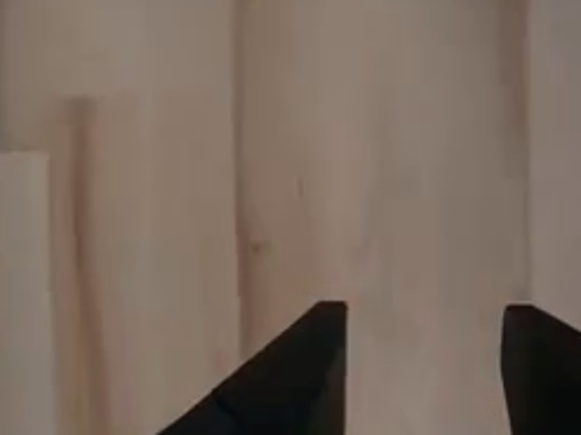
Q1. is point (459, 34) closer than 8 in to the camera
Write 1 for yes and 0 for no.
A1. 0

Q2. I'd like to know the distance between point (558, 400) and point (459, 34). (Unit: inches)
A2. about 11.7 in

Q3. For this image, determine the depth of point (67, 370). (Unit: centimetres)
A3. about 38.0 cm

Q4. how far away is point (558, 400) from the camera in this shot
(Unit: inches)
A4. about 3.1 in

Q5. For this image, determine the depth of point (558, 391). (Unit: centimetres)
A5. about 8.0 cm

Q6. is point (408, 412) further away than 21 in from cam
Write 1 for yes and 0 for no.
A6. 0

